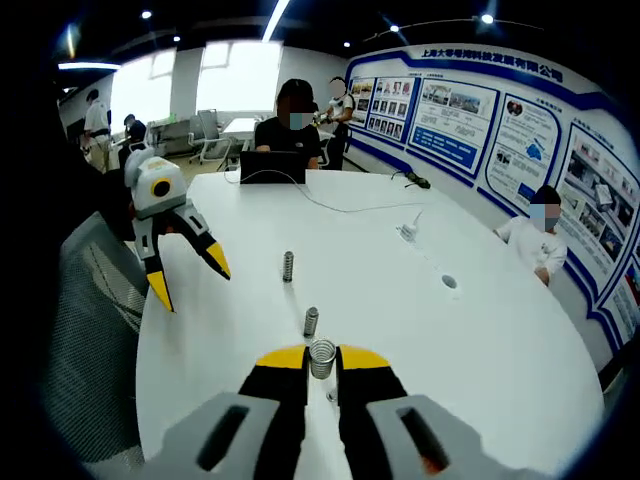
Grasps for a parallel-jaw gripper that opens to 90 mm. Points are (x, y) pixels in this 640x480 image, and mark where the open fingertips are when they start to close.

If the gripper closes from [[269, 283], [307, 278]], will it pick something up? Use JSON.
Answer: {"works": false, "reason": "misses"}

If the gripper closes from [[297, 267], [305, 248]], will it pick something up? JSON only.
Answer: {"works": false, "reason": "finger_hits_object"}

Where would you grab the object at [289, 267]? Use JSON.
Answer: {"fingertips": [[269, 266], [306, 269]]}

